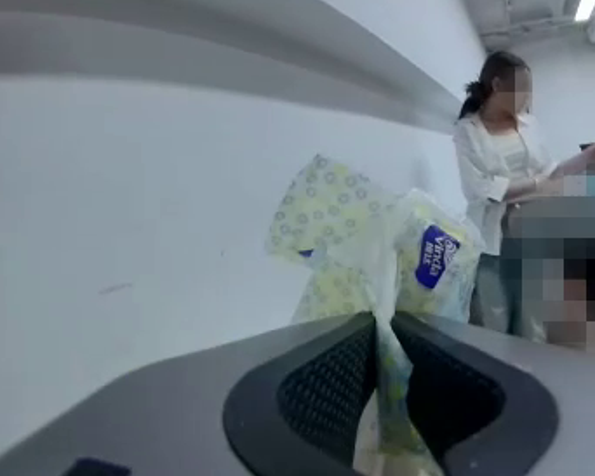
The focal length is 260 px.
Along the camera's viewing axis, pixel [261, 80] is 50.8 centimeters out.
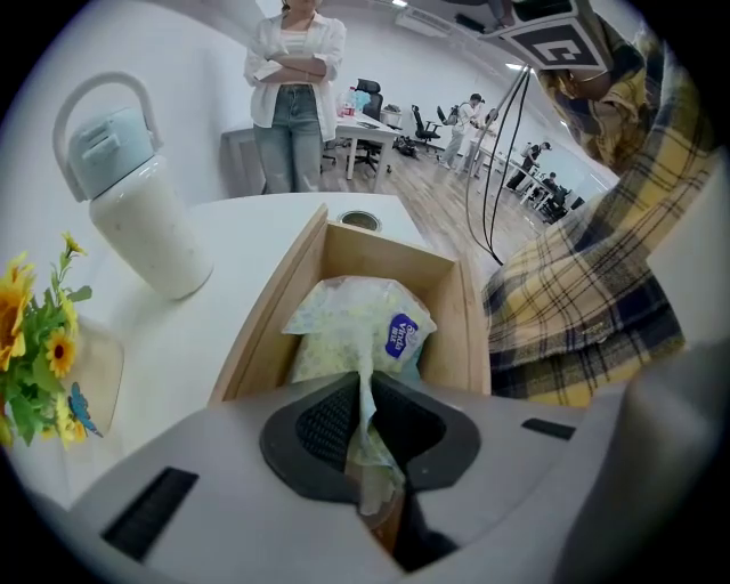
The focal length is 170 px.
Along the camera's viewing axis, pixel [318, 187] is 91.7 centimeters out.
